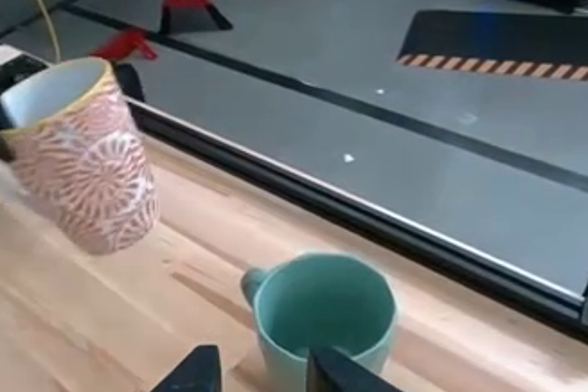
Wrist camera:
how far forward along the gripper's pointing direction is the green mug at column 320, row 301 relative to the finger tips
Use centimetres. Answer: 28.4 centimetres
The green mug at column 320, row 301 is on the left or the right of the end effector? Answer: Right
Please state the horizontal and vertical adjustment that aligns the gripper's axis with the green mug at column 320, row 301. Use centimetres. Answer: 6.4 centimetres to the right, then 11.1 centimetres down
